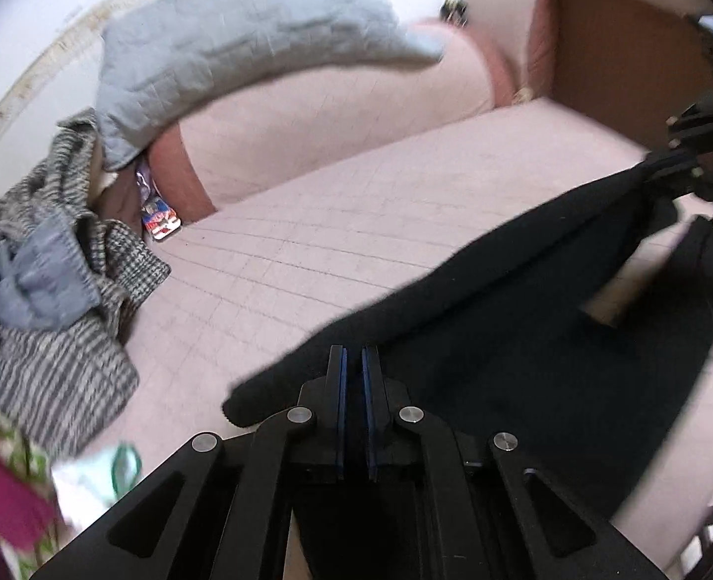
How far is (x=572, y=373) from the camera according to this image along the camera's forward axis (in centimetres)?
14.2

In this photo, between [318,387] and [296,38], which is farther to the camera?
[296,38]

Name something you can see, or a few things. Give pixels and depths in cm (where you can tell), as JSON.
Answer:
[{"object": "pink quilted sofa seat", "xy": [305, 257], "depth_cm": 32.9}, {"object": "black pants", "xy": [529, 317]}, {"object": "grey quilted blanket", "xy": [236, 53], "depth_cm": 34.6}]

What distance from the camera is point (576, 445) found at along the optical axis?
118 millimetres

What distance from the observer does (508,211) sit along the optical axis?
1.024 ft

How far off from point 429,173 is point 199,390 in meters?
0.39

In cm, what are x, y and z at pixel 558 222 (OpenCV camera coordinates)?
(12.0, -3.9, 14.9)

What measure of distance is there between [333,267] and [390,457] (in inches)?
10.12

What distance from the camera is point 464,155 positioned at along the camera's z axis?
41.4 centimetres

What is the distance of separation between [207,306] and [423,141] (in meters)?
0.43

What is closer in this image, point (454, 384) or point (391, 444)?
point (391, 444)

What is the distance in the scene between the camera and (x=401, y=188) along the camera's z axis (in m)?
0.38

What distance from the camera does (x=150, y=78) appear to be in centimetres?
31.7

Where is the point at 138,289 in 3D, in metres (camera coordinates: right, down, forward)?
(-0.302, 0.000, 0.345)

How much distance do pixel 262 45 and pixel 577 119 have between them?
657mm

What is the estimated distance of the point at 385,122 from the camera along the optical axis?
19.42 inches

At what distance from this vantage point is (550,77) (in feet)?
1.70

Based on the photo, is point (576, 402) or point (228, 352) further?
point (228, 352)
